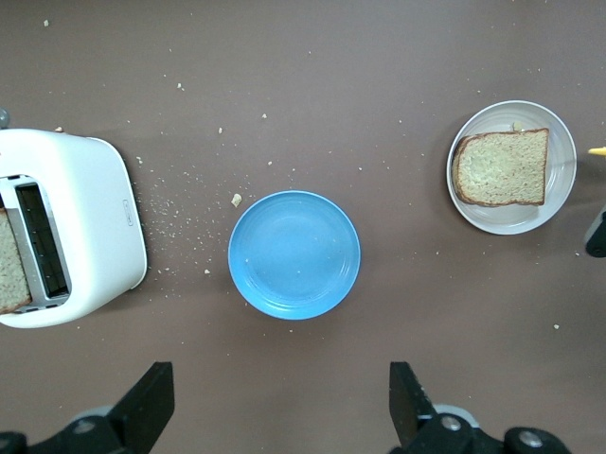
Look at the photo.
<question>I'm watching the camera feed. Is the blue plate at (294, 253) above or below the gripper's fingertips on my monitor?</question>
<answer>above</answer>
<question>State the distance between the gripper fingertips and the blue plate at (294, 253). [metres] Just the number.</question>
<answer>0.406</answer>
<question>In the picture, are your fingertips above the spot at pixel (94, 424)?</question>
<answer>yes</answer>
